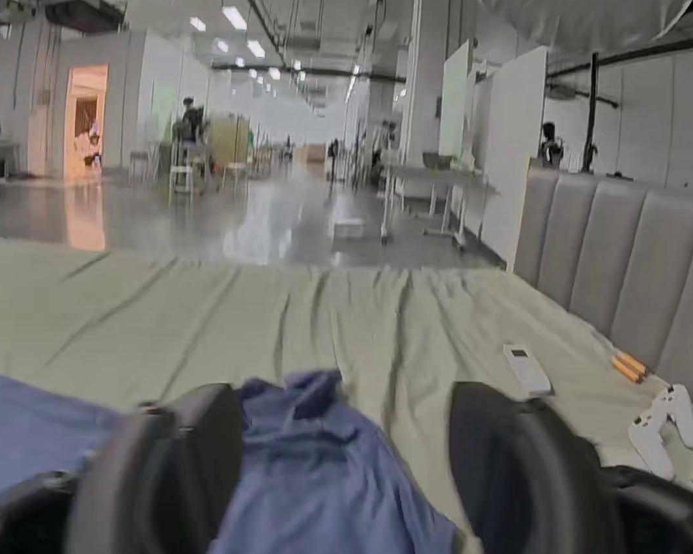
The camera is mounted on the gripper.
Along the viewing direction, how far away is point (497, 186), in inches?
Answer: 121.7 in
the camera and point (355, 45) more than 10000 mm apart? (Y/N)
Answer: N
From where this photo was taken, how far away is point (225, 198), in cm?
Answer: 483.1 cm
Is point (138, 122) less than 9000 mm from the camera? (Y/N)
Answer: Y
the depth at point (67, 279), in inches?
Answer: 29.9 in
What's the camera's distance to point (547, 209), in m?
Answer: 0.931 m
